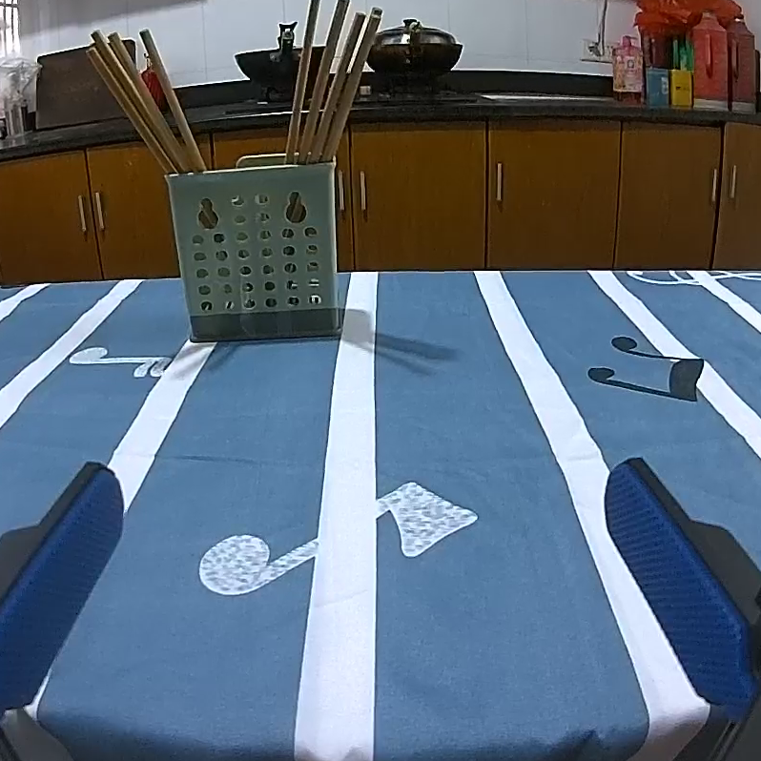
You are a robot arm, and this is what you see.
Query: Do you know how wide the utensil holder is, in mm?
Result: approx. 126 millimeters
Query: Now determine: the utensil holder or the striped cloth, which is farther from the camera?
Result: the utensil holder
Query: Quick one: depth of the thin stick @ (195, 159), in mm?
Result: approx. 421 millimeters
